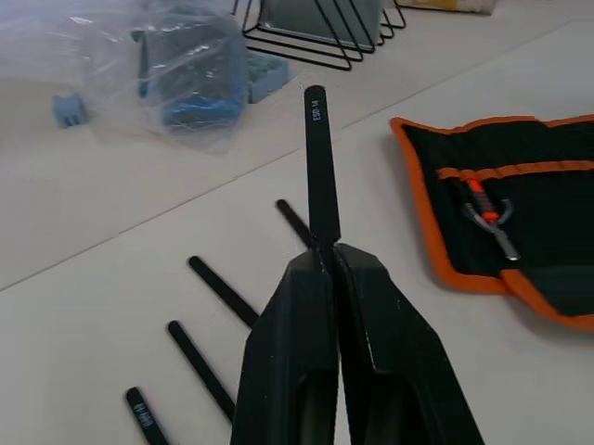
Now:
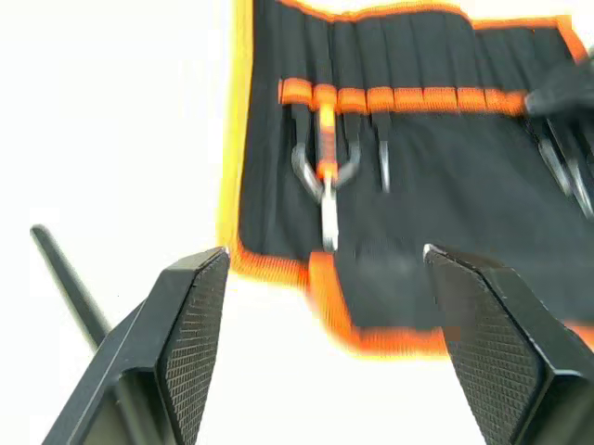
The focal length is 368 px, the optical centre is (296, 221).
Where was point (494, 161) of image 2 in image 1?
out of view
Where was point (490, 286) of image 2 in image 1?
on the gripper
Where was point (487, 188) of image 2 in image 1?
out of view
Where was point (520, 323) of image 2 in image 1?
on the gripper
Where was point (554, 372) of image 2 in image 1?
out of view
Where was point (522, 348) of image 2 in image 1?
on the gripper
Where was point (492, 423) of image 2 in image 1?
on the gripper
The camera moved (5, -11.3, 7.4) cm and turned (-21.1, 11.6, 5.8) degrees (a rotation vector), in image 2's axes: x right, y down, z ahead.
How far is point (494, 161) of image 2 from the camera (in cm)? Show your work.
Match in image 1: out of view, so can't triangulate
Depth: about 19.7 cm
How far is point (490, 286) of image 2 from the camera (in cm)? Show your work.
Match in image 1: it moves with the camera, so can't triangulate
Depth: about 7.1 cm
